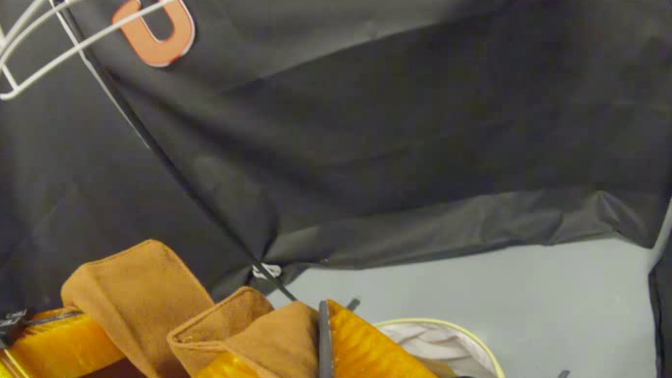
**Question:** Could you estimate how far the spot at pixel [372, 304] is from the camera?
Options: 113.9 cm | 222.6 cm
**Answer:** 113.9 cm

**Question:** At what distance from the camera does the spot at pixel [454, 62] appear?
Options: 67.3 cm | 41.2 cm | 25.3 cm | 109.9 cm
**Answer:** 67.3 cm

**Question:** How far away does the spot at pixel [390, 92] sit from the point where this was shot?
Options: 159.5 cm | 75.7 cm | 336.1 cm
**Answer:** 75.7 cm

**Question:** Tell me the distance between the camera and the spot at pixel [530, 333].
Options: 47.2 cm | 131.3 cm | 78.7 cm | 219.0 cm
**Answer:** 78.7 cm

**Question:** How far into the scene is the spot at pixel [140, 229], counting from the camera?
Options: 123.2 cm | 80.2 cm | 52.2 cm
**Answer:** 80.2 cm

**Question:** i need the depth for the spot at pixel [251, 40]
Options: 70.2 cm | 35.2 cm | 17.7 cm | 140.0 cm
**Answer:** 70.2 cm

